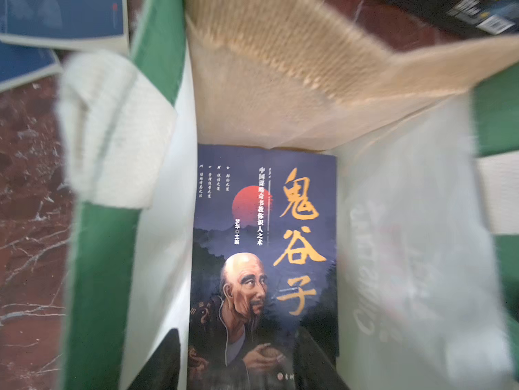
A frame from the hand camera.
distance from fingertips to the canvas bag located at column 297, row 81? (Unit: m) 0.107 m
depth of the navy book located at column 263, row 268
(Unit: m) 0.214 m
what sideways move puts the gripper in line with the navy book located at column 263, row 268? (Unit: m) 0.025 m right
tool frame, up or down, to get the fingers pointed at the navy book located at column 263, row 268 down
